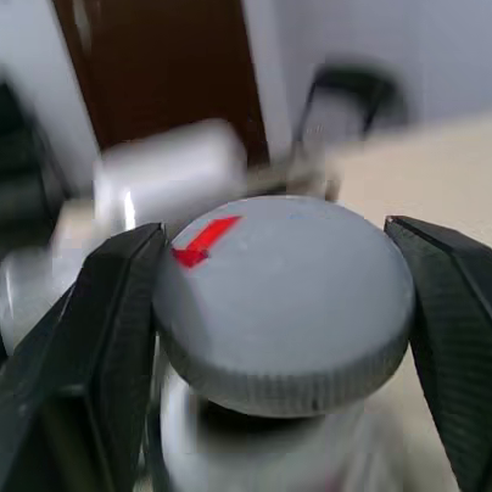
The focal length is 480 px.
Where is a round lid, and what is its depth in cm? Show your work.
Location: (286, 297)
Opposite edges: (155, 306), (413, 306)
Span in pixels = 413 - 155 = 258 px
True span ≈ 4.4 cm
Depth = focal length * true span / span in pixels = 480 * 4.4 / 258 = 8.2 cm
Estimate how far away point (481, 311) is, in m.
0.064
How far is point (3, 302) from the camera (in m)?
0.231
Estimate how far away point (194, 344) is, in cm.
7.6
